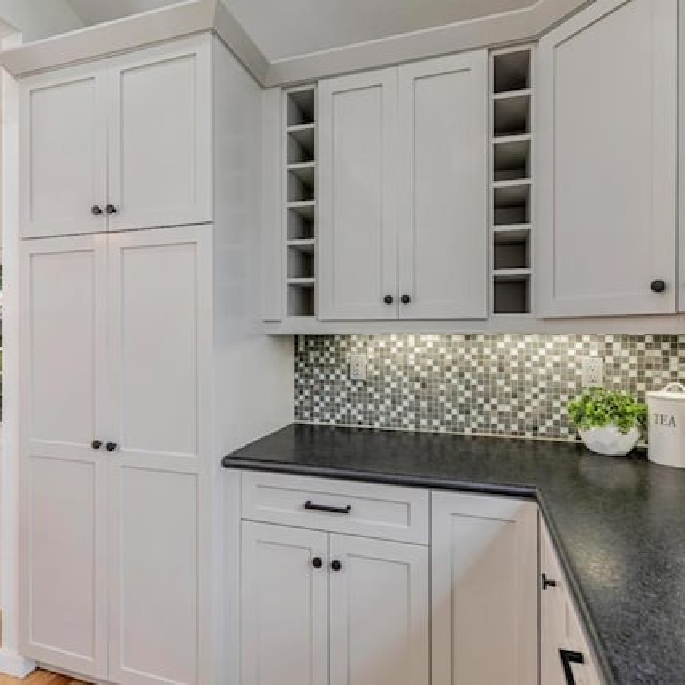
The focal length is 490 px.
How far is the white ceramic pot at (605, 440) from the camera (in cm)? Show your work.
Edge pixels: (578, 435), (641, 435)
Actual size ≈ 22.4 cm
Apparent size = 641 - 578 = 63 px
Depth = focal length · actual size / apparent size = 490 · 22.4 / 63 = 174.2 cm
